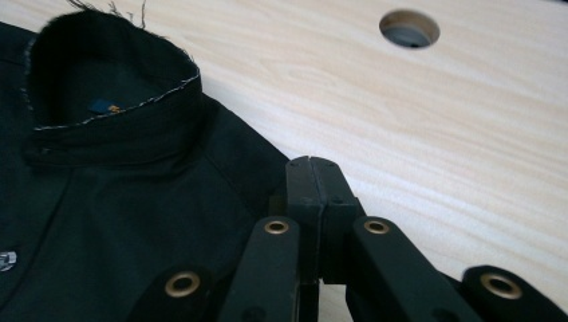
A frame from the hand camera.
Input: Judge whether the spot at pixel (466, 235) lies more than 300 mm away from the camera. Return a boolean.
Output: False
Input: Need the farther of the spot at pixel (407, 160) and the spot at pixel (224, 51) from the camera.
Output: spot at pixel (224, 51)
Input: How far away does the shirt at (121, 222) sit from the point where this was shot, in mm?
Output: 167
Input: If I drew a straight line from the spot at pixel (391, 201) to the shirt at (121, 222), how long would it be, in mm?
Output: 159
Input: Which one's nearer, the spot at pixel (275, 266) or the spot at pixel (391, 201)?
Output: spot at pixel (275, 266)
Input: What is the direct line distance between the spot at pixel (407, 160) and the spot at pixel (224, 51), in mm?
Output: 164
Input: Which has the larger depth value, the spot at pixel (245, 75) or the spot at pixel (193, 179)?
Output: spot at pixel (245, 75)
